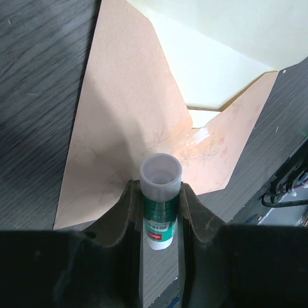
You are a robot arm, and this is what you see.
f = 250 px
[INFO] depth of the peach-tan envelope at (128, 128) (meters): 0.126
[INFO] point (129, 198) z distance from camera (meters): 0.110
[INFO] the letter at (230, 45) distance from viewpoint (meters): 0.143
